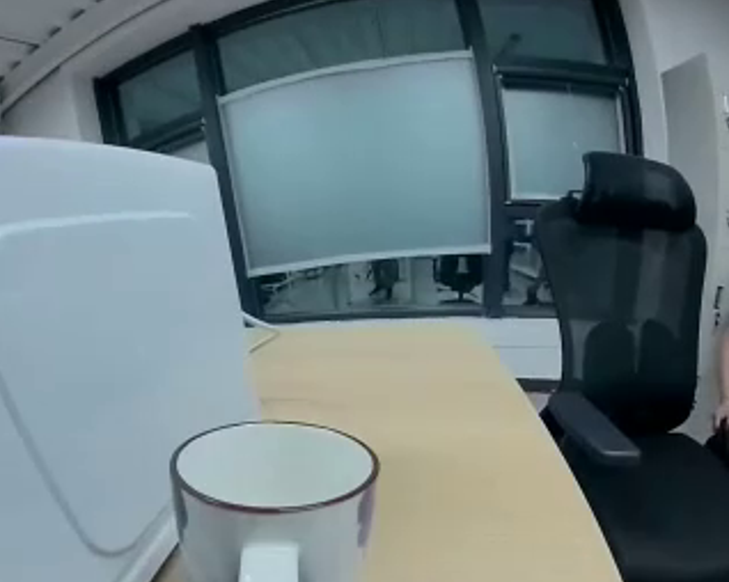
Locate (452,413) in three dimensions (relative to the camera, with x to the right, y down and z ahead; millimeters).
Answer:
(100, 127, 370)

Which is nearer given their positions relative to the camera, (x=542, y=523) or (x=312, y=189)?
(x=542, y=523)

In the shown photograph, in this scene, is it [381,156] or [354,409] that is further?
[381,156]

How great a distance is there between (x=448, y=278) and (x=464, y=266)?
130 millimetres

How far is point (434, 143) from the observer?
2.36 m

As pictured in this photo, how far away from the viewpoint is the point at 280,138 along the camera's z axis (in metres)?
2.42

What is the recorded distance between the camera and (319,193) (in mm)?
2463

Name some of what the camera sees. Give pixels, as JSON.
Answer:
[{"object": "black office chair", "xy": [659, 413]}, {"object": "cup", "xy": [276, 486]}]

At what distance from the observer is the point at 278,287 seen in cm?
265.6

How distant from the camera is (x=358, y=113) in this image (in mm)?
2363

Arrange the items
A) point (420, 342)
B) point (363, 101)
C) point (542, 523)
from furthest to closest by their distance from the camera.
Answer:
1. point (363, 101)
2. point (420, 342)
3. point (542, 523)

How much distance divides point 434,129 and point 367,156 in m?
0.45

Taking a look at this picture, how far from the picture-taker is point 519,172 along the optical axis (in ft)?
7.62

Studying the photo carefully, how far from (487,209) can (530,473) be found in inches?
90.77

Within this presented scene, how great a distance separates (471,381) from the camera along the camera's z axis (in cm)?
45.4

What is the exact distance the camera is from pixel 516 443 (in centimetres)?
31.0

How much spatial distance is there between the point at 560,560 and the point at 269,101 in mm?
2763

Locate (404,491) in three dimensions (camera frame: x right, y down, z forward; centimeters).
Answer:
(3.8, 15.2, 24.6)
